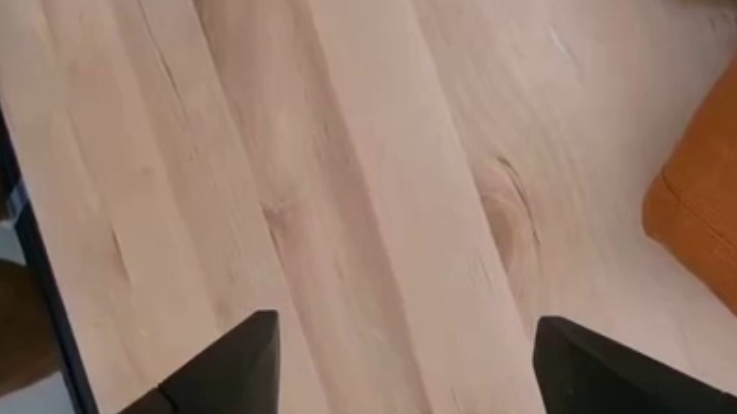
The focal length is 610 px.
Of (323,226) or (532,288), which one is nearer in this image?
(532,288)

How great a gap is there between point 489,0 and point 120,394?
0.267 m

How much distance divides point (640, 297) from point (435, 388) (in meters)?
0.083

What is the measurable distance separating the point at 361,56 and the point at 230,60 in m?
0.063

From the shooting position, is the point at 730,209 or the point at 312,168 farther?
the point at 312,168

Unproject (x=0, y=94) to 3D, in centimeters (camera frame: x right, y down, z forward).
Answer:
(-20.7, -6.4, 33.4)

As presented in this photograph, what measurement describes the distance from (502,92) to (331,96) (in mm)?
68

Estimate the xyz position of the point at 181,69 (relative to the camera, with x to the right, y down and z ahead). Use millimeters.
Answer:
(-85, -62, 276)

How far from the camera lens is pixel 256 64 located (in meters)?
0.259

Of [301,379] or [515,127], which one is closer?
[515,127]

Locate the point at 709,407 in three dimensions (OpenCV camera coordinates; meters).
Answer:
(0.041, 0.024, 0.072)

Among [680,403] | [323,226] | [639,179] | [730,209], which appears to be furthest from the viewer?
[323,226]

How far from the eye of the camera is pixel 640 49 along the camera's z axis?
0.642ft

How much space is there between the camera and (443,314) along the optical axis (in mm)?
232

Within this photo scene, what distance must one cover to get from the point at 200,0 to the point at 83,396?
22.6 centimetres

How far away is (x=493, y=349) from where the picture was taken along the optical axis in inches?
8.86

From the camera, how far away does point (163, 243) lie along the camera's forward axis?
0.292m

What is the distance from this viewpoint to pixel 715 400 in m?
0.074

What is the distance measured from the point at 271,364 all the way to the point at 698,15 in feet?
0.561

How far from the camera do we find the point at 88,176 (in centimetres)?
31.0

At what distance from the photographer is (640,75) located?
0.196 m

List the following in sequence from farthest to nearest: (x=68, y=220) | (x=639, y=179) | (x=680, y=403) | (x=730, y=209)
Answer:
(x=68, y=220) > (x=639, y=179) > (x=730, y=209) > (x=680, y=403)

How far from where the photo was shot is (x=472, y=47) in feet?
0.717
